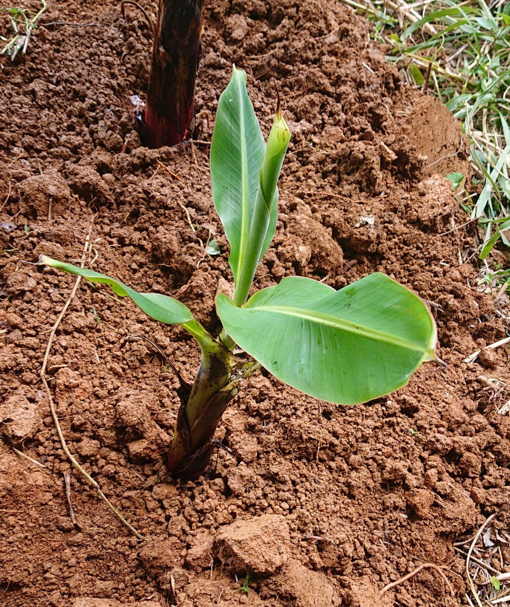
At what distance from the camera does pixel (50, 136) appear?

That's 1.069 meters.

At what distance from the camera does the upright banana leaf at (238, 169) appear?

That's 0.828 meters.

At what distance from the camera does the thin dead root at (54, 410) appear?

That's 0.842 meters.

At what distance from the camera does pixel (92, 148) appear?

That's 1.087 meters.

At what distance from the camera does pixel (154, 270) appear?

That's 1.021 meters.

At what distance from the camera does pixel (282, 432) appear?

That's 0.894 meters.

